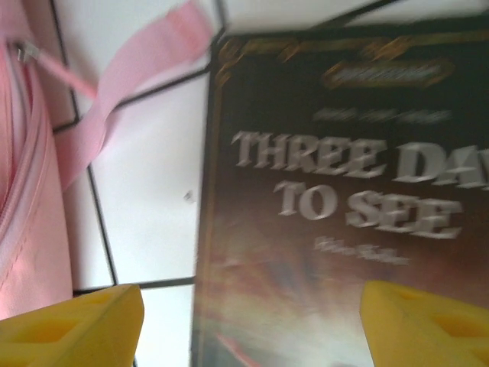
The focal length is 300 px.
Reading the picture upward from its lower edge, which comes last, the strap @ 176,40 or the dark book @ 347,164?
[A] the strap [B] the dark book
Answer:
A
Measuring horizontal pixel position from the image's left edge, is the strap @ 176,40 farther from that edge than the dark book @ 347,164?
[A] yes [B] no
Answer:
B
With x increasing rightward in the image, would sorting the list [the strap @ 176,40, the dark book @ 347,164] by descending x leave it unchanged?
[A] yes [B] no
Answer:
B
